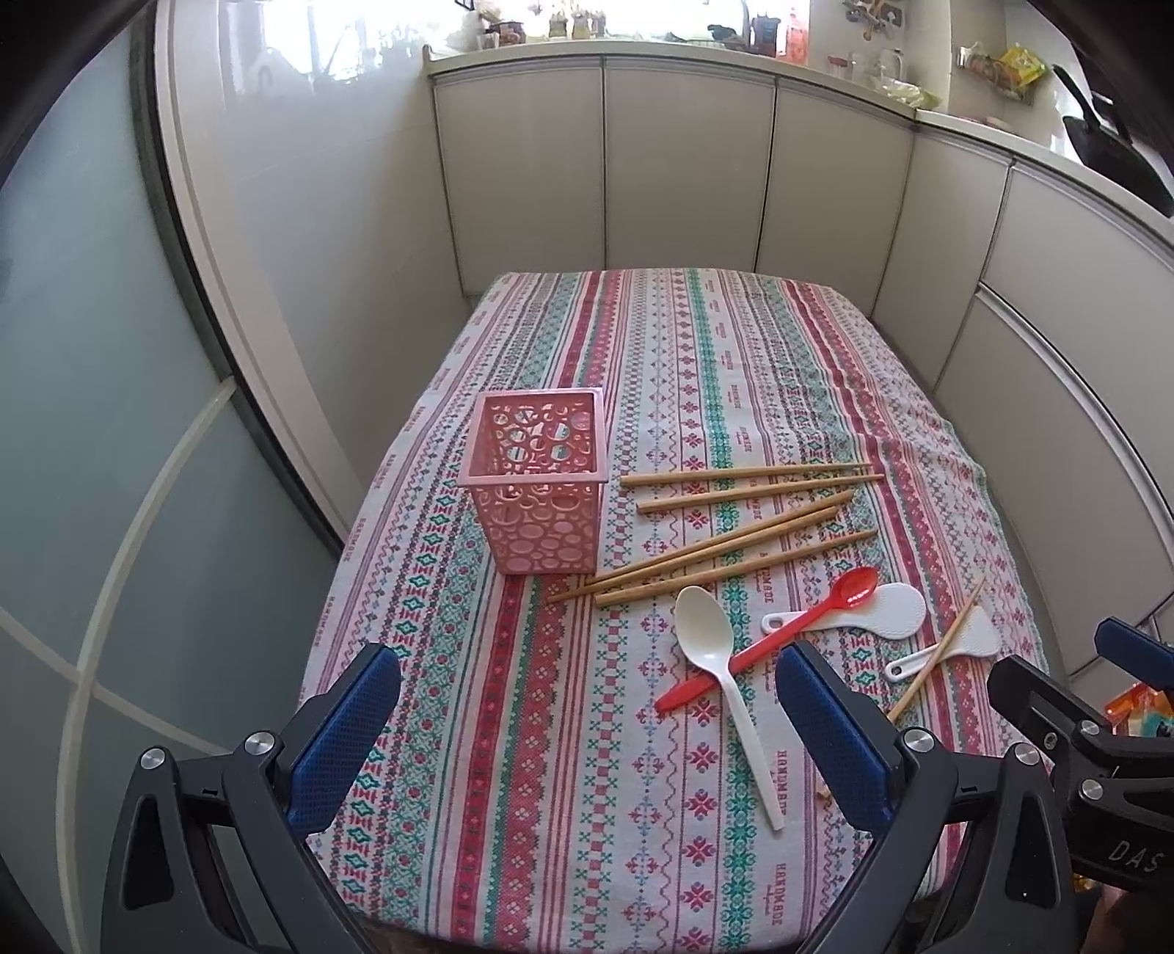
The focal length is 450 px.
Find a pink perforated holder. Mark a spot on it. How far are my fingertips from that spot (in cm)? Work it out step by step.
Where the fingertips would meet: pixel (589, 633), depth ≈ 13.1 cm
Pink perforated holder: pixel (536, 452), depth ≈ 30.9 cm
Forward = object depth - fingertip depth = 30.9 - 13.1 = 17.8 cm
Right of the fingertips ≈ -3.7 cm
Down from the fingertips ≈ -7.8 cm
Distance = √(forward² + right² + down²) = √(17.8² + (-3.7)² + (-7.8)²) = 19.8 cm
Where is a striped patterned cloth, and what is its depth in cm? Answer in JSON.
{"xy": [523, 806], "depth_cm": 21.5}
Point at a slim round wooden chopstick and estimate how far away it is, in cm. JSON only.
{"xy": [743, 568], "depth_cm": 30.7}
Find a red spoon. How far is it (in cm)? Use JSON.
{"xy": [853, 588], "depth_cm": 29.0}
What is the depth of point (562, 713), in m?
0.252
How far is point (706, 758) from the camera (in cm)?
23.3
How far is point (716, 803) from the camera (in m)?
0.215
